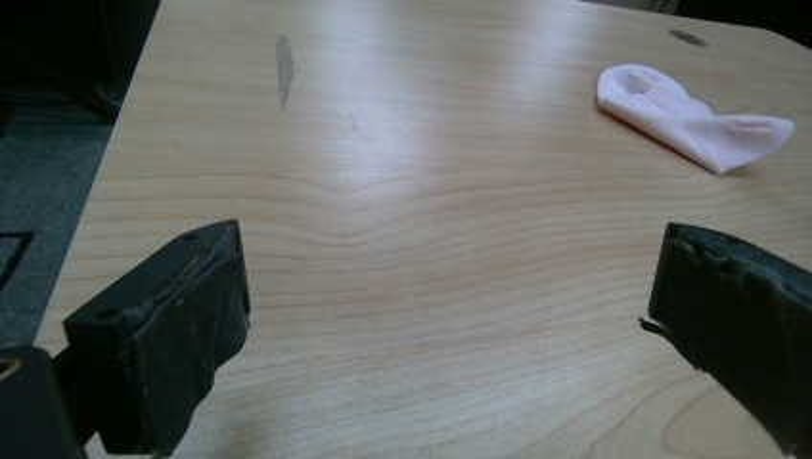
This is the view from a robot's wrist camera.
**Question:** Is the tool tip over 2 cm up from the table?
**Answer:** yes

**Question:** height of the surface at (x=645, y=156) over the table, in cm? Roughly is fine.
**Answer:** Relative to the table, the height of the surface at (x=645, y=156) is 0 cm.

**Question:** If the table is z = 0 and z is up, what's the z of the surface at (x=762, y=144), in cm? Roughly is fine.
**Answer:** Measured up from the table, the surface at (x=762, y=144) is at 2 cm.

